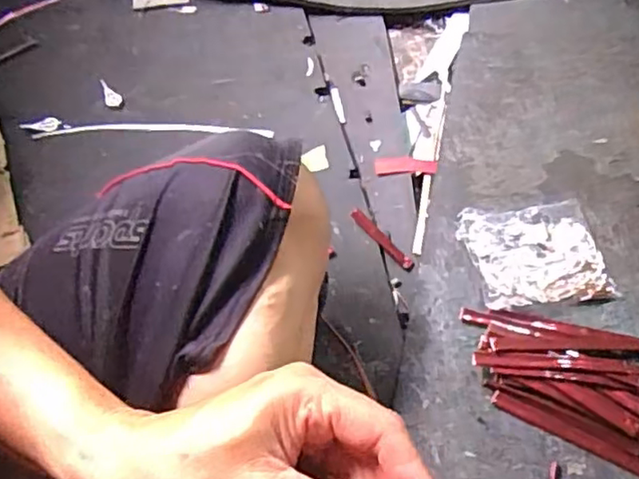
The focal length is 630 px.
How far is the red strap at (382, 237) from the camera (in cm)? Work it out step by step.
Opposite edges: (352, 211), (412, 269)
True size ≈ 8.8 cm
Size in pixels = √((412 - 352)² + (269 - 211)²) = 83 px
Distance = focal length · true size / size in pixels = 630 · 8.8 / 83 = 66.8 cm
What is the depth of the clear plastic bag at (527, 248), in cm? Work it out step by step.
Opposite edges: (458, 214), (617, 295)
True size ≈ 18.5 cm
Size in pixels = √((617 - 458)² + (295 - 214)²) = 178 px
Distance = focal length · true size / size in pixels = 630 · 18.5 / 178 = 65.5 cm
